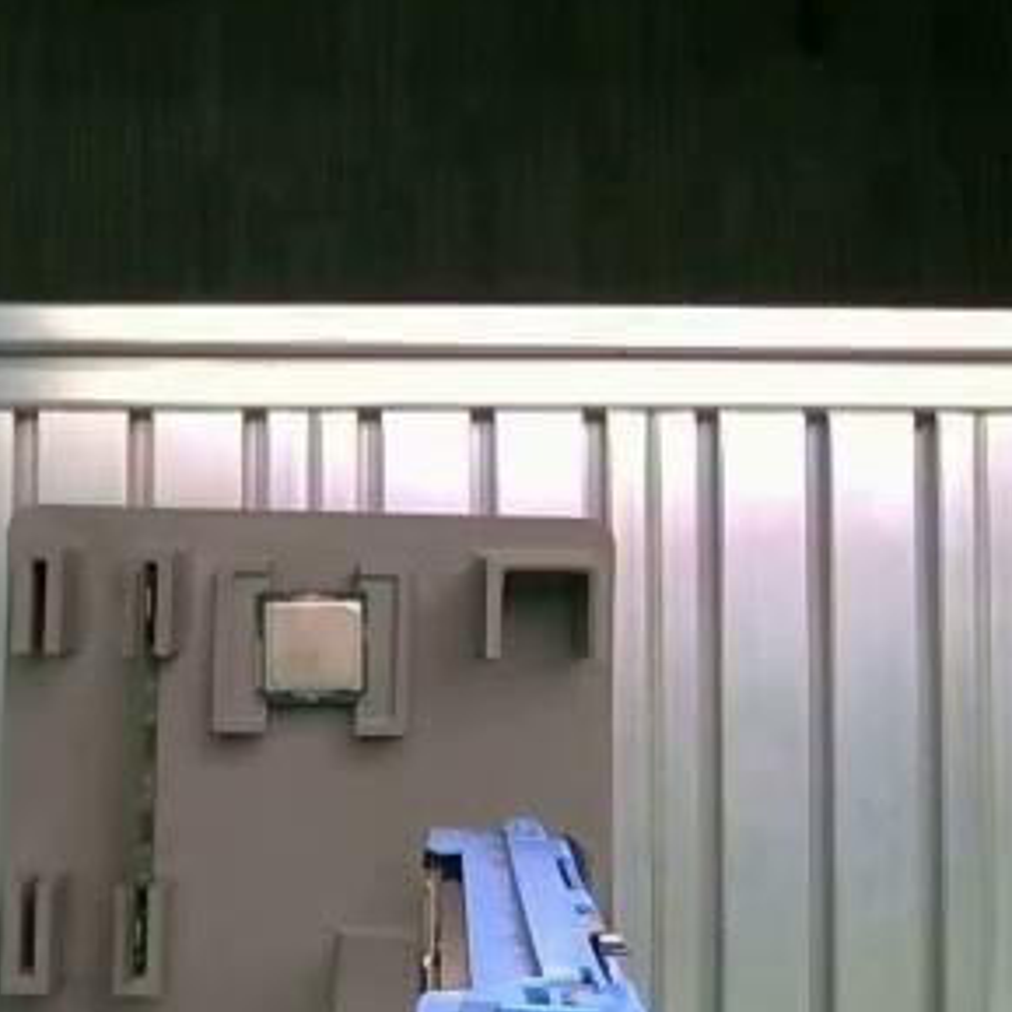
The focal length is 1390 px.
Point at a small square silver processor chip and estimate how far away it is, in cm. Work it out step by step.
Pixel: (306, 632)
Opposite edges: (311, 597), (311, 702)
Span in the image = 702 - 597 = 105 px
Actual span ≈ 3.5 cm
Depth = focal length · actual span / span in the image = 1390 · 3.5 / 105 = 46.3 cm
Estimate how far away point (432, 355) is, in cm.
48.7
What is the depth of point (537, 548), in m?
0.474
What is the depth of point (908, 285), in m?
1.332
